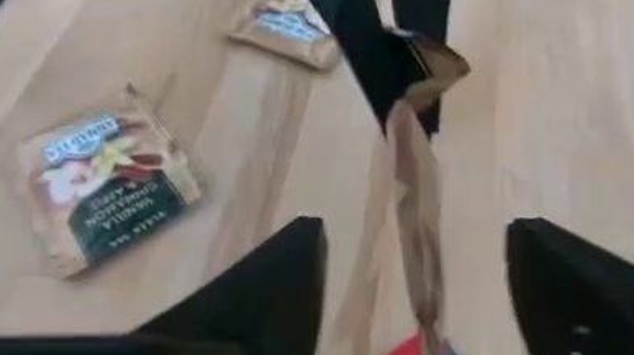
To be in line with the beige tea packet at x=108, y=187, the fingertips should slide 12.0cm to the left.
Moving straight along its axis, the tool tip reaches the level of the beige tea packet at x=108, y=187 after 10.9cm.
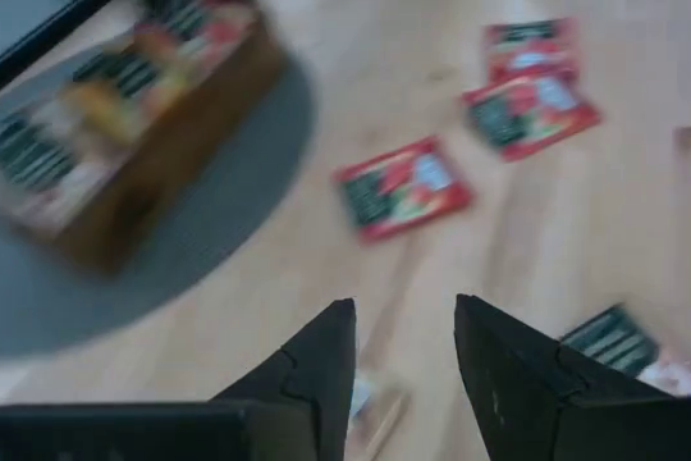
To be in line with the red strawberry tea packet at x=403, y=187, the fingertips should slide 1.5cm to the right.
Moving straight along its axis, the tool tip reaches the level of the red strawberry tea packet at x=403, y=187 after 16.6cm.
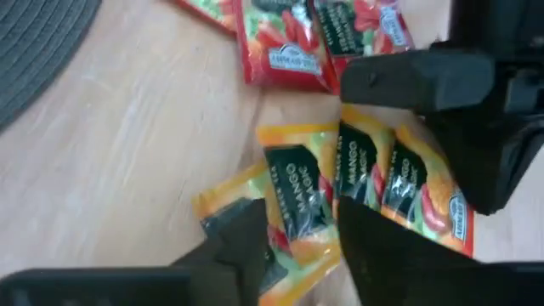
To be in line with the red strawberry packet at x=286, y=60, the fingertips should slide 0.4cm to the left.
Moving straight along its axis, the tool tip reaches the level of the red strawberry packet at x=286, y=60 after 6.7cm.
